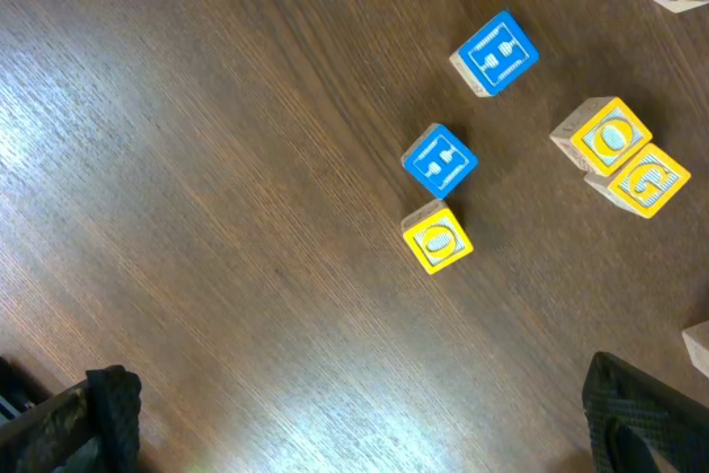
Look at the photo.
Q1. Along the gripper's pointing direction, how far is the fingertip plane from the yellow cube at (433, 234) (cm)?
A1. Roughly 15.1 cm.

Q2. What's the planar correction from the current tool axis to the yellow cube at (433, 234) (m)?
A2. Move the gripper 0.049 m to the right and 0.034 m down.

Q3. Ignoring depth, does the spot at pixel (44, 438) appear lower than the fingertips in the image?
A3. Yes.

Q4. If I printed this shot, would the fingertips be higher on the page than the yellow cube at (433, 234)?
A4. No.

